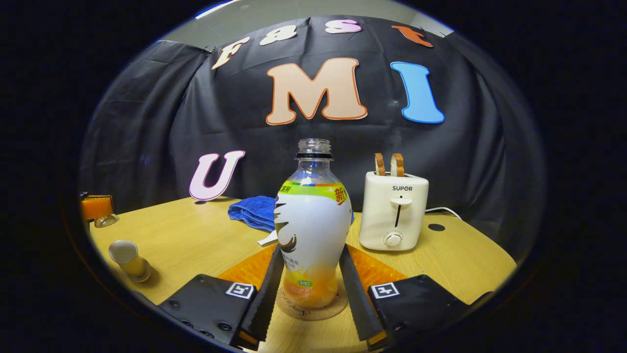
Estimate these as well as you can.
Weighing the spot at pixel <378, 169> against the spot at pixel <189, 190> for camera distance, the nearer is the spot at pixel <378, 169>.
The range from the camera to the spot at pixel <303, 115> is 526 mm.
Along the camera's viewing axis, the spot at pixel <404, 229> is 255 mm out.
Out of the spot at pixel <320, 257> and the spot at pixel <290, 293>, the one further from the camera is the spot at pixel <290, 293>.
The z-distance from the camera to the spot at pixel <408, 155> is 463 mm.
